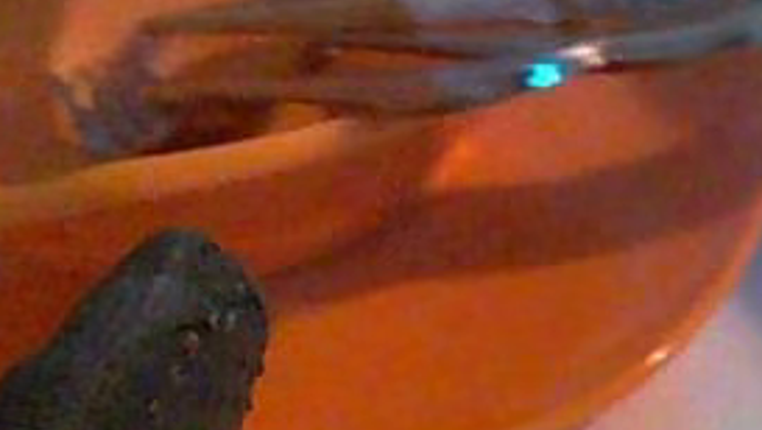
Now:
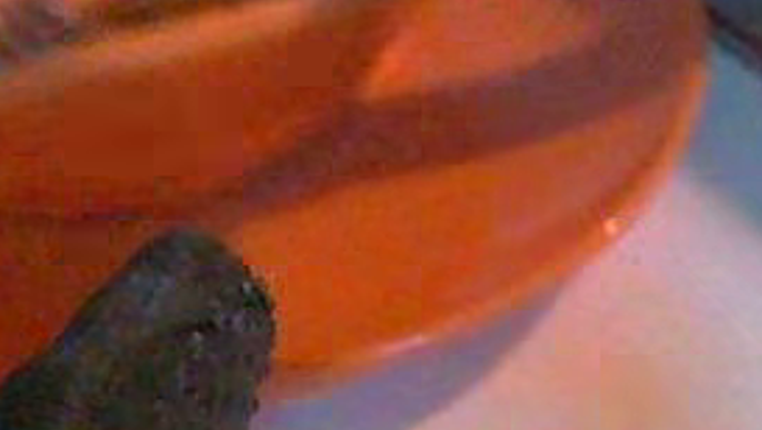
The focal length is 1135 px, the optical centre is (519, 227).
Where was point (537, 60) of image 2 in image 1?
[606, 165]
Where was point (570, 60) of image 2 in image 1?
[639, 169]
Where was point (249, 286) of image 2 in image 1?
on the gripper
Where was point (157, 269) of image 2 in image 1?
on the gripper
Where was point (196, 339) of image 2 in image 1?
on the gripper
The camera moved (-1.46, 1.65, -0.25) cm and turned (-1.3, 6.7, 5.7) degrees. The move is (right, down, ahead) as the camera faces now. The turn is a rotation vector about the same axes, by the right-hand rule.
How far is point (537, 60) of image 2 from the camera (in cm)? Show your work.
Match in image 1: (606, 165)
Lens distortion: small
With the camera's turn undone = (606, 165) rotated by (1.3, -6.7, -5.7) degrees = (465, 138)
Parallax in y = 138 - 60 = 78 px
Pixels from centre = 138 - 227 = -89 px
Depth = (focal length × move down - pixels from centre × move ahead) / parallax = (1135 × 1.65 - (-89) × (-0.25)) / 78 = (1872.75 - 22.25) / 78 = 1850.5 / 78 = 23.7 cm
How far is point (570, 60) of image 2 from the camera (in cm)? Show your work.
Match in image 1: (639, 169)
Lens distortion: small
With the camera's turn undone = (639, 169) rotated by (1.3, -6.7, -5.7) degrees = (499, 139)
Parallax in y = 139 - 60 = 79 px
Pixels from centre = 139 - 227 = -88 px
Depth = (focal length × move down - pixels from centre × move ahead) / parallax = (1135 × 1.65 - (-88) × (-0.25)) / 79 = (1872.75 - 22) / 79 = 1850.75 / 79 = 23.4 cm
